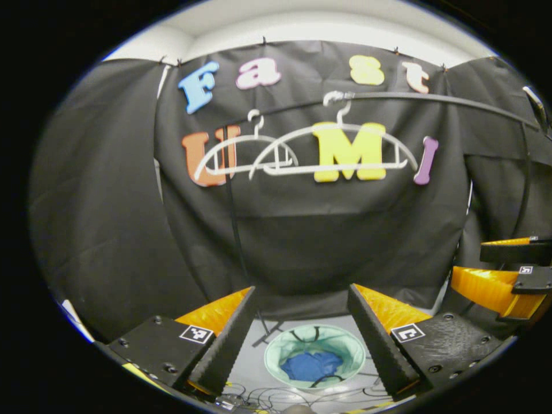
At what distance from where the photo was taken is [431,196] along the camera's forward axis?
623 mm

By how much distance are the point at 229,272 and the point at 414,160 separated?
1167mm

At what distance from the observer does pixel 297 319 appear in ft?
3.18

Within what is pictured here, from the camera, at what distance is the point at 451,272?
0.65 m

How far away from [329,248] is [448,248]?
26.80 inches

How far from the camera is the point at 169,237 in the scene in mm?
842

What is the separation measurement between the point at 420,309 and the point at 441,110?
1367mm

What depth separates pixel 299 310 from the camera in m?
0.97

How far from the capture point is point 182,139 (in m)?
0.78

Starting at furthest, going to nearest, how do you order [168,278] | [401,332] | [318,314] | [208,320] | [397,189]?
[318,314] > [168,278] > [397,189] > [208,320] > [401,332]

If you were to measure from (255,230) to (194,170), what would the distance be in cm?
44.6

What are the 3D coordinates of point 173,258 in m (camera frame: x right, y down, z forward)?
(-0.568, 0.305, 0.851)

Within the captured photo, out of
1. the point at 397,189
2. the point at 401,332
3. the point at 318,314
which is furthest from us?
the point at 318,314

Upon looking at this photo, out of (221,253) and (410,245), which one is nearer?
(410,245)

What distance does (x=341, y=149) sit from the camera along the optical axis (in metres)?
0.69

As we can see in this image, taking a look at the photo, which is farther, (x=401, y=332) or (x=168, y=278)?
(x=168, y=278)

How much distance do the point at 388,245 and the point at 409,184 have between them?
0.36m

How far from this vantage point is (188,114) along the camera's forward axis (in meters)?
0.74

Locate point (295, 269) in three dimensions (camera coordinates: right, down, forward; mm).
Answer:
(90, 357, 875)

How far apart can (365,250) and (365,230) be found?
13.7cm

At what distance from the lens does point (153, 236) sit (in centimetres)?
75.9

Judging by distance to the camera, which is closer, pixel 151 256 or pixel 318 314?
pixel 151 256

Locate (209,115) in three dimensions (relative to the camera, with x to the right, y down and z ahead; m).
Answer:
(-0.335, -0.488, 0.740)
